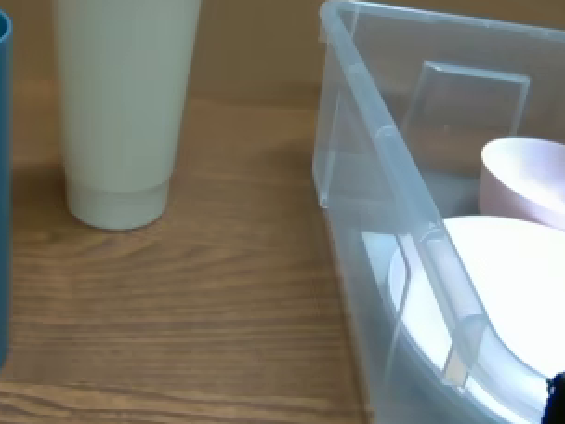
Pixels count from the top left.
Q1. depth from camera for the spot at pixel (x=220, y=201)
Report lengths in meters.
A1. about 0.45m

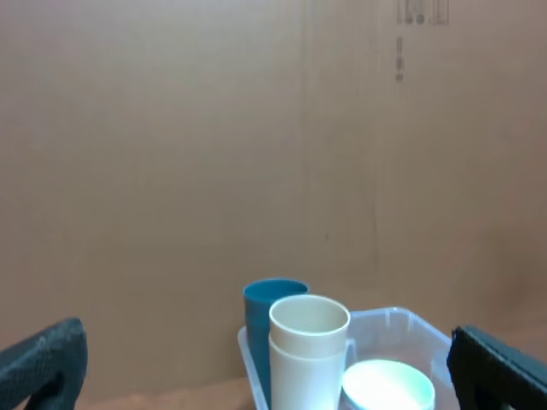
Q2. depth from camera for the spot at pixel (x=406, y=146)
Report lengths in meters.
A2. about 0.68m

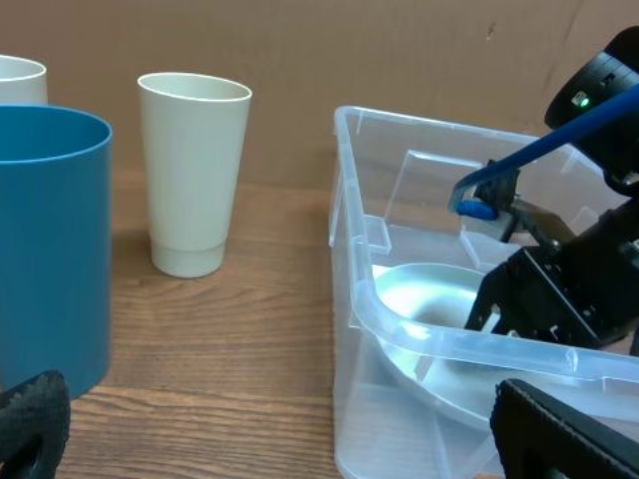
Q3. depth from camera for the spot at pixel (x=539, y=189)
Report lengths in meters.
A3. about 0.52m

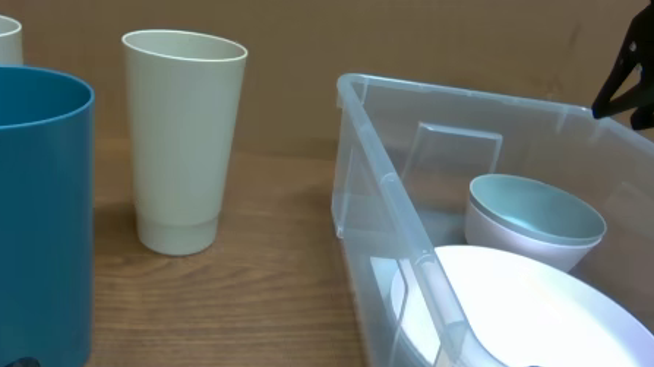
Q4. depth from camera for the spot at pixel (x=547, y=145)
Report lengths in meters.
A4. about 0.53m

